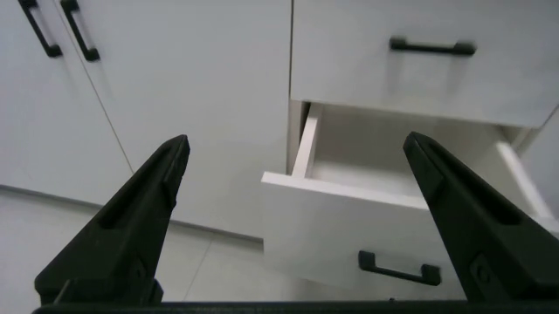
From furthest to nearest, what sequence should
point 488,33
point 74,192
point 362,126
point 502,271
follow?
point 74,192, point 362,126, point 488,33, point 502,271

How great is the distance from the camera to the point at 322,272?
44.5cm

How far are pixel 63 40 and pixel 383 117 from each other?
0.686 metres

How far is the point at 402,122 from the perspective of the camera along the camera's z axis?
0.709 m

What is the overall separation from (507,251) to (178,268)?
0.830 m

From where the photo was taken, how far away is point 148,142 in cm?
61.4

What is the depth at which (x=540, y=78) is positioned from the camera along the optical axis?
0.380 meters

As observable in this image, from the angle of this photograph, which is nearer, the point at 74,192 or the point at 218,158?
the point at 218,158

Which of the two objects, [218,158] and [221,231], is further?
[221,231]

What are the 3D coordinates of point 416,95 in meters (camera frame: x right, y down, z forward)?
(0.208, -0.099, 0.428)

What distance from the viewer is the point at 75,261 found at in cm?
7.0

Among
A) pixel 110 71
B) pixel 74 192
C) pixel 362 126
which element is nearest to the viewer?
pixel 110 71

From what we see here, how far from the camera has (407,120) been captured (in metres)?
0.710

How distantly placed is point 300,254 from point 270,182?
0.144 meters

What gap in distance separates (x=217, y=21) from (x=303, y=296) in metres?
0.649

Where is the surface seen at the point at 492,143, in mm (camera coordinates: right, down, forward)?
(352, -29, 465)

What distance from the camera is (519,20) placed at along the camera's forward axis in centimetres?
34.5

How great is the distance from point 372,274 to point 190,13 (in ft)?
1.532

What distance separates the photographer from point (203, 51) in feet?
1.488

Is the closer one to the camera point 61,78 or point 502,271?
point 502,271

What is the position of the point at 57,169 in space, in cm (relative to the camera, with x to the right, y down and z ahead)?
(-58.7, 2.3, 76.1)

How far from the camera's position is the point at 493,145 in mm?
462

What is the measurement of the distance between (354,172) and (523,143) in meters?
0.277
